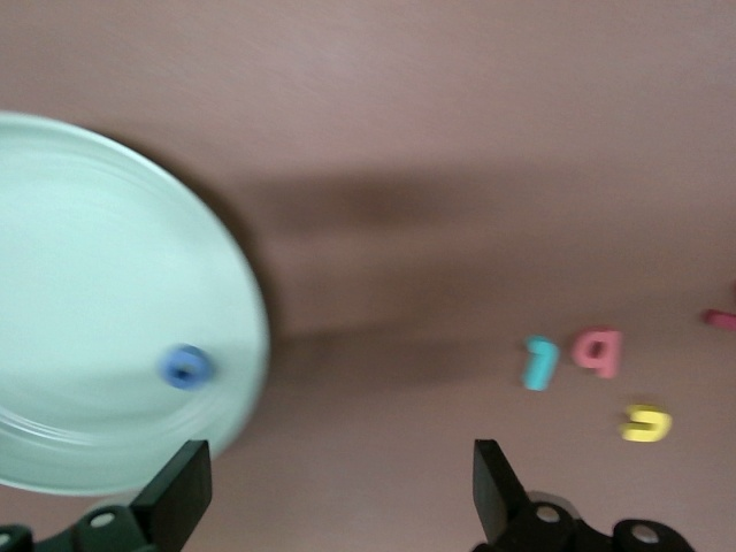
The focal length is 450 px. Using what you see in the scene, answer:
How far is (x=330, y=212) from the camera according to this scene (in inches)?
8.99

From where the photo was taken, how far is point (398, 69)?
20.9cm

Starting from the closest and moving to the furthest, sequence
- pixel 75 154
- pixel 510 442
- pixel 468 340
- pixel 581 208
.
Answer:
pixel 75 154 → pixel 581 208 → pixel 468 340 → pixel 510 442

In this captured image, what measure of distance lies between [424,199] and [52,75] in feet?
0.592

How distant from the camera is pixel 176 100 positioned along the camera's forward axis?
20.5 centimetres

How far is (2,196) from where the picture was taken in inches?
8.01

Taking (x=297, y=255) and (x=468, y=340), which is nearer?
(x=297, y=255)

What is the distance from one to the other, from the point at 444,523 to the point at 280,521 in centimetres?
11.1

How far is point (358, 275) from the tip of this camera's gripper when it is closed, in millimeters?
101

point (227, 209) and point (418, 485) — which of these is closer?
point (227, 209)

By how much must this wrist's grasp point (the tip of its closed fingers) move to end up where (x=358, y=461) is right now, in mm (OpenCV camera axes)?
(2, 52, 117)

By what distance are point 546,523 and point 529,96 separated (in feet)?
0.625

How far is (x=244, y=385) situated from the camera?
0.231 meters

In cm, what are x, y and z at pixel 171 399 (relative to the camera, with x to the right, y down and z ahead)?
(-11.0, 6.5, 24.4)

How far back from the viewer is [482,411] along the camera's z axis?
0.906 ft

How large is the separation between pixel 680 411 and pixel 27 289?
38.8 cm

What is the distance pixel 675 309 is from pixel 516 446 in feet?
0.418

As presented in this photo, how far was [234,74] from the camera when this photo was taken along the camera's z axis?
20.3 centimetres

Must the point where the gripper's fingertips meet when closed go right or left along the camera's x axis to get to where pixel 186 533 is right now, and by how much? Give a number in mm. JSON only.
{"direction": "left", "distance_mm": 45}

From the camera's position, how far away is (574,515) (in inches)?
4.09

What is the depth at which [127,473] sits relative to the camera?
9.63 inches

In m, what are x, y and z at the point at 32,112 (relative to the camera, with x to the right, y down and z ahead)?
(-0.155, -0.077, 0.202)

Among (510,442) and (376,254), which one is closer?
(376,254)

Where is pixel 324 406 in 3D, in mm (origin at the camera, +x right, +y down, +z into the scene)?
(-28, 75, 266)

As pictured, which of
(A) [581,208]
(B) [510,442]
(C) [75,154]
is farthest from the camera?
(B) [510,442]

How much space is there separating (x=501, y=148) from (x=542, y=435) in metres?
0.183

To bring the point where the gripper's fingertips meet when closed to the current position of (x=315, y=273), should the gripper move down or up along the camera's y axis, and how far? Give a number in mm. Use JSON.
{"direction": "up", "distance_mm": 66}
